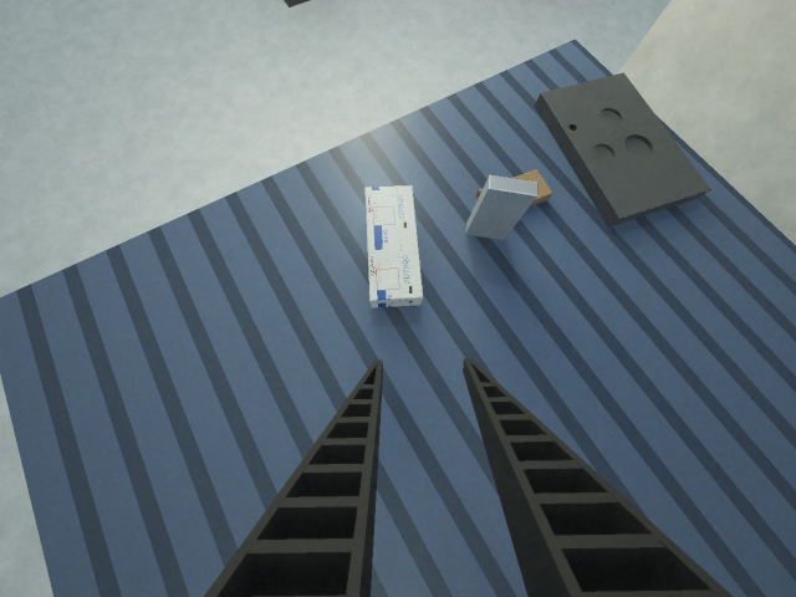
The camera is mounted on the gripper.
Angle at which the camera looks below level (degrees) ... 73°
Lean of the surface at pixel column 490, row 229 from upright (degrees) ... 0°
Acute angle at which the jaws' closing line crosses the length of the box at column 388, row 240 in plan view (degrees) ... 87°
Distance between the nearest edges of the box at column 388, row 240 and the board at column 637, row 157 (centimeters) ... 19 cm
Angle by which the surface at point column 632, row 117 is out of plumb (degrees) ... 90°
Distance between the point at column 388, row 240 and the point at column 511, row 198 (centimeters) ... 11 cm
